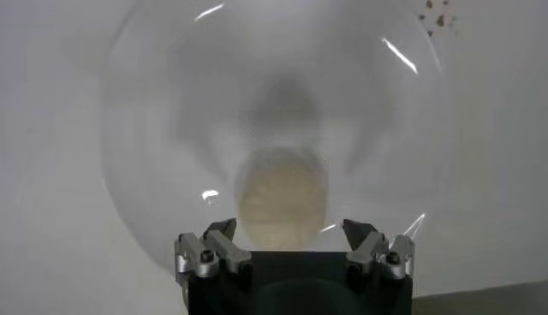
### Which sits closer to the camera, the spot at 140,283 or the spot at 467,296, in this frame?
spot at 140,283

### How much is the distance from the spot at 467,296 to the spot at 534,121? (in mm)
208

### what's the real distance the spot at 140,283 to the spot at 487,61
(in mm)
419

### i need the depth for the spot at 214,174
(in mm)
270

### Depth to the spot at 139,288, please. (in mm)
276

